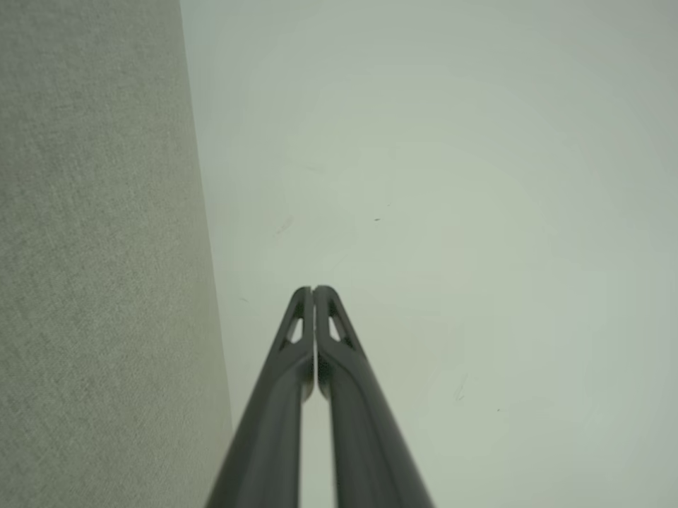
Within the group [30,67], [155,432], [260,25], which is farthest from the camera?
[260,25]

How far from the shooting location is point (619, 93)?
0.48m

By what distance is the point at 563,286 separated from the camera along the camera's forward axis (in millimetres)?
614

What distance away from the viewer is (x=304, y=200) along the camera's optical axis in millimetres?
564

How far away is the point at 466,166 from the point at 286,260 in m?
0.33

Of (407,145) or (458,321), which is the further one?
(458,321)

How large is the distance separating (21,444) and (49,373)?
0.093 ft

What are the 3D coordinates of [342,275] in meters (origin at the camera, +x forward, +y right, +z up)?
(0.622, 0.005, -0.038)

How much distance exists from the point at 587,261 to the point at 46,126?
0.70 meters

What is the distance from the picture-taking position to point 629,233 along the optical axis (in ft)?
1.86

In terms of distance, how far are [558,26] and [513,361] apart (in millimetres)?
539

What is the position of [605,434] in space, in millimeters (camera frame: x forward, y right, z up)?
(768, 556, -379)

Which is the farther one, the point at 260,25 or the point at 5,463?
the point at 260,25

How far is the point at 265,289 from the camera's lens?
64.0 cm

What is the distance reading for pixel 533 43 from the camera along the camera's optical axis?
18.28 inches

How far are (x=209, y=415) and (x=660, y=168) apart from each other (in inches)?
27.15

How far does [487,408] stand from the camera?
71.3 cm

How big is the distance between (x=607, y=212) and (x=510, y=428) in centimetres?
45.5

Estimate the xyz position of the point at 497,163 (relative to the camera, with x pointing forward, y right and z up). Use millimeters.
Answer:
(534, 233, 135)

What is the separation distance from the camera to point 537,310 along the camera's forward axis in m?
0.64

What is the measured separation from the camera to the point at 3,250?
0.372 ft

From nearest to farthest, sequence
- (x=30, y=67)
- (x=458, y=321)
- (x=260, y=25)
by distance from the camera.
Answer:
1. (x=30, y=67)
2. (x=260, y=25)
3. (x=458, y=321)
